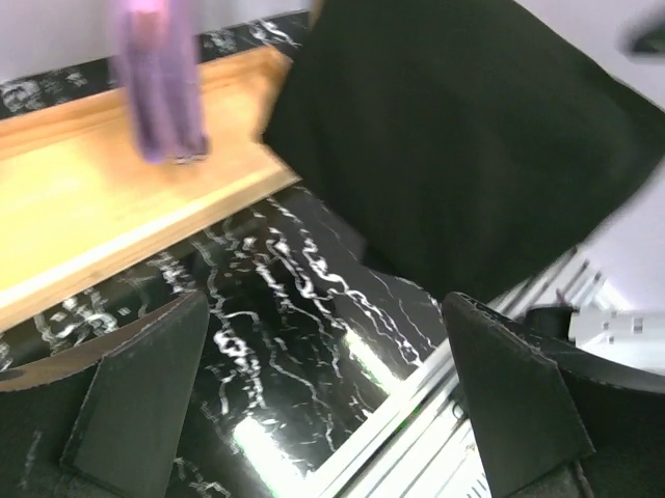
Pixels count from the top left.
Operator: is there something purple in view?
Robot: yes, there's a purple object near the top left.
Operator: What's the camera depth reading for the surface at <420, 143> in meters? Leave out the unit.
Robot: 0.304
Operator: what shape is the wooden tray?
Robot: it looks rectangular with a raised rim, though only part of it is in view.
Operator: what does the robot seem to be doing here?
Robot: it seems to be working around a dark, flat-looking item above a table, though the exact task isn't clear.
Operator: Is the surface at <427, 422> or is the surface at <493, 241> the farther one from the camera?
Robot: surface at <427, 422>
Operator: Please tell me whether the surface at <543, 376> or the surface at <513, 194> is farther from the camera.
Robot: surface at <513, 194>
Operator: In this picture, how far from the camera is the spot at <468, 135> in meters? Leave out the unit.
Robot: 0.284
